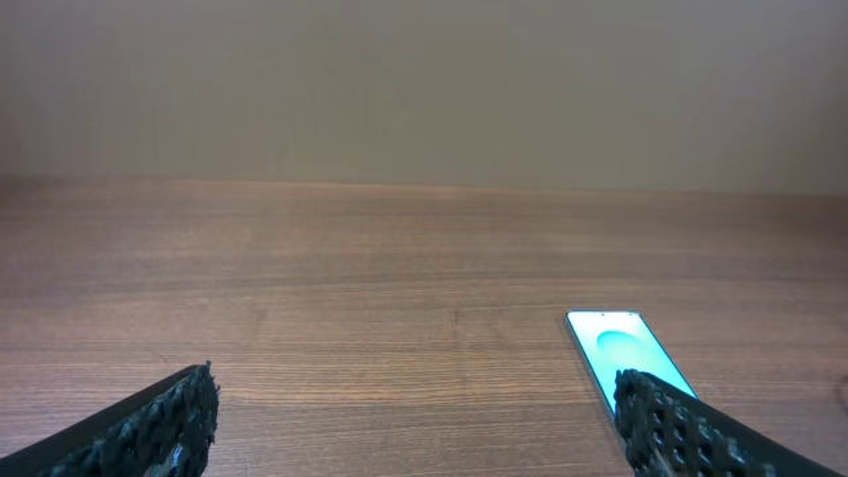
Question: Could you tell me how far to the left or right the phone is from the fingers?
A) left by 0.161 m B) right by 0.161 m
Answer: B

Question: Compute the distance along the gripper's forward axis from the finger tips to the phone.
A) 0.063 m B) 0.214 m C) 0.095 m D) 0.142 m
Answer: B

